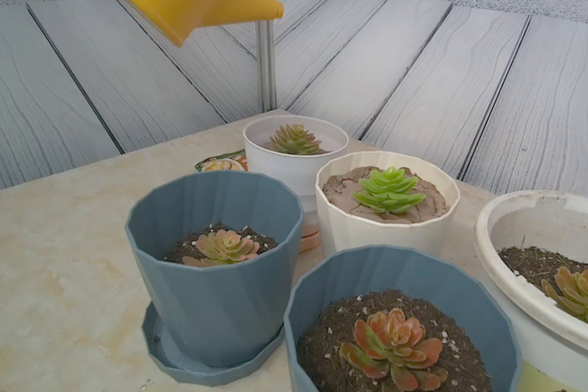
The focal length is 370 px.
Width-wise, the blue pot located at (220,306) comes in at twelve centimetres.
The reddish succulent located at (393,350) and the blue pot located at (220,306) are thirteen centimetres apart.
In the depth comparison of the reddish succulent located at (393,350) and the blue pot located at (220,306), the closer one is the reddish succulent.
